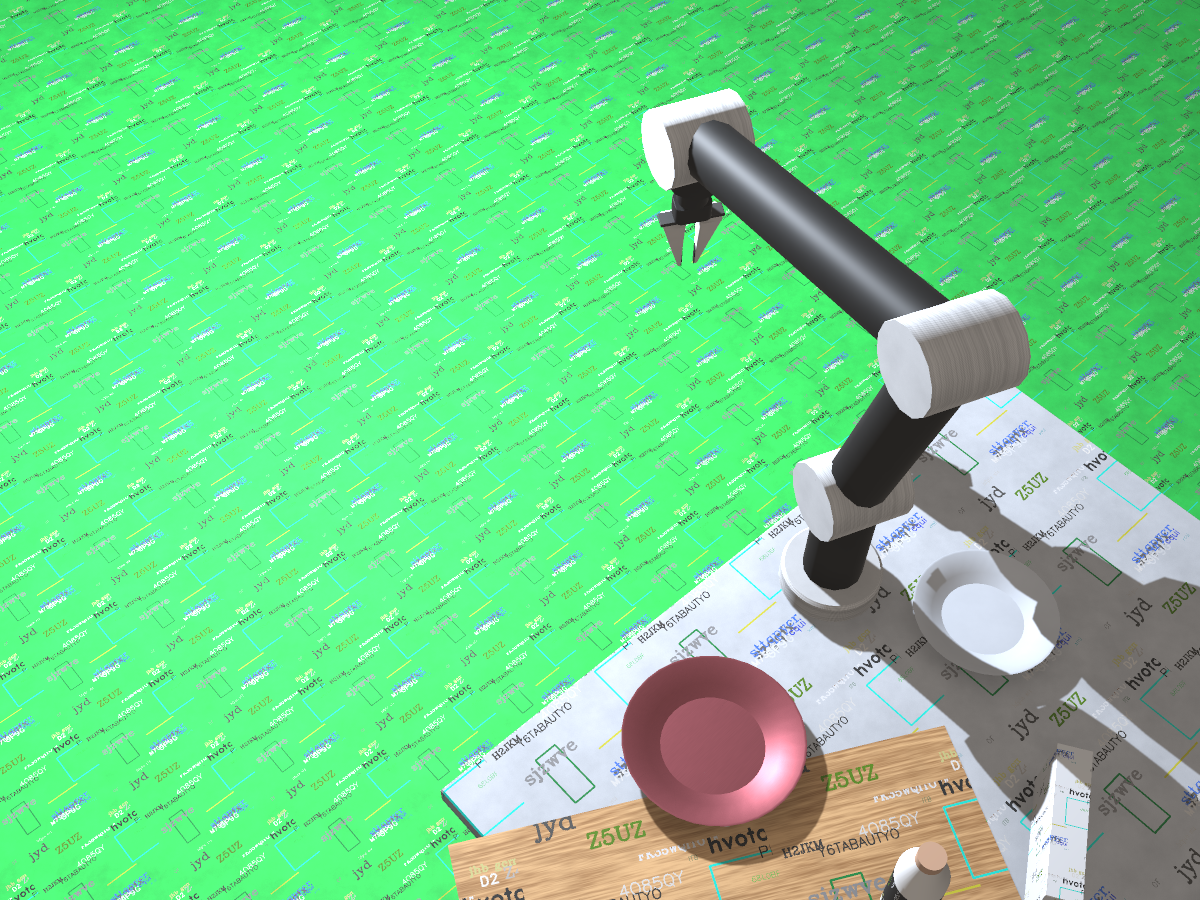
depth from camera for the plate seen at (986,612)
Answer in meters. Roughly is fine. 1.8
What's the distance to the bottle seen at (919,874) from the camera position (meters)? Roughly is fine. 1.5
Estimate how far from the lens the spot at pixel (695,575) is. Answer in meters. Roughly is fine. 2.8
What depth does the camera see the spot at pixel (287,519) at (meters)? Roughly is fine. 2.9
What's nearer the camera in this picture, the spot at pixel (1055,98) or the spot at pixel (866,262)? spot at pixel (866,262)
So is the spot at pixel (826,155) further from the camera than 1 meter, would you say? yep
i need the depth for the spot at pixel (989,653)
Answer in meters. Roughly is fine. 1.8
